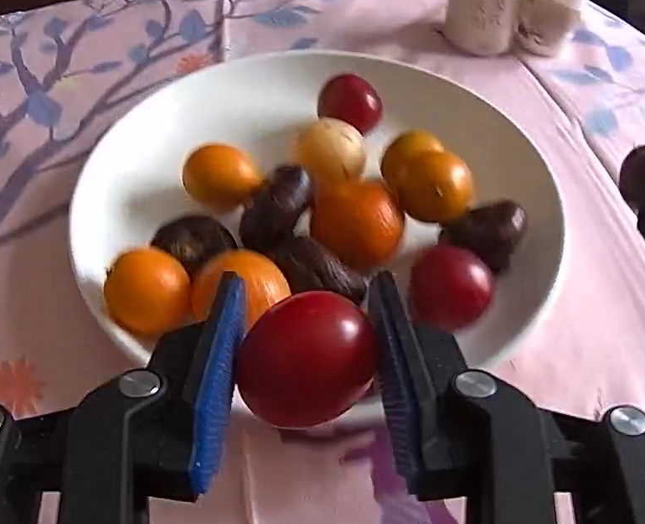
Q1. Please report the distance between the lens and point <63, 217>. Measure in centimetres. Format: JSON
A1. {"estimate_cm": 27.3}

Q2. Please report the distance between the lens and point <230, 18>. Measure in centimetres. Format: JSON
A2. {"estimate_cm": 41.8}

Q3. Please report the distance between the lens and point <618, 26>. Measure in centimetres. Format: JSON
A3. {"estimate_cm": 43.7}

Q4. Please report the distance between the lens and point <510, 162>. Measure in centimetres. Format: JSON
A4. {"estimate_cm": 28.3}

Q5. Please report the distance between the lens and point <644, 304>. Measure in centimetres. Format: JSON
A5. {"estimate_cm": 24.7}

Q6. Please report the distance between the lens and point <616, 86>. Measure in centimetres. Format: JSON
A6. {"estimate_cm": 37.0}

